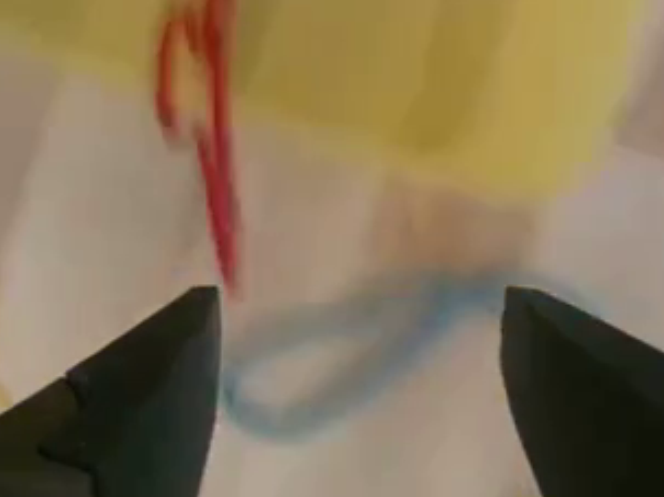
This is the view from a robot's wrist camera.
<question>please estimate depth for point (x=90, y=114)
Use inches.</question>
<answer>7.4 in</answer>
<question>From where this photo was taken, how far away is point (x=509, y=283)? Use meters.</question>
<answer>0.193 m</answer>
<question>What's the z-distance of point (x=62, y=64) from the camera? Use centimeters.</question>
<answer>18.6 cm</answer>
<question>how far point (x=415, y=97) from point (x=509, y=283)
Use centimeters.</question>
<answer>5.6 cm</answer>
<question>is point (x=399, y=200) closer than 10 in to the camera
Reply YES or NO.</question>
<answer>YES</answer>
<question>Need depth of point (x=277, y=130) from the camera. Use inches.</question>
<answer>7.4 in</answer>
